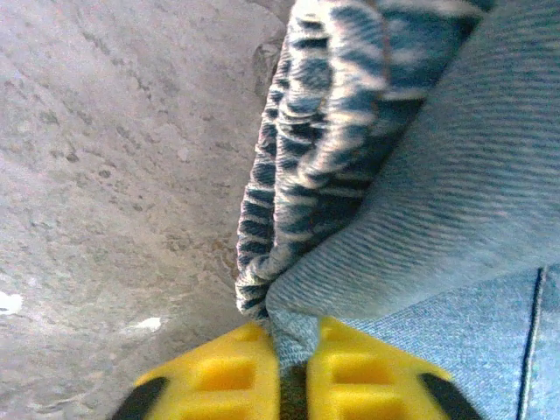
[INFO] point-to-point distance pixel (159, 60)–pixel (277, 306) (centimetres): 6.9
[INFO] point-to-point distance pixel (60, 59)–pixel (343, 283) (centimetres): 8.4
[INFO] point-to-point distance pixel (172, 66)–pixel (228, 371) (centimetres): 7.6
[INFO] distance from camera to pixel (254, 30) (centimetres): 9.7
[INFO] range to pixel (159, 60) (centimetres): 8.9
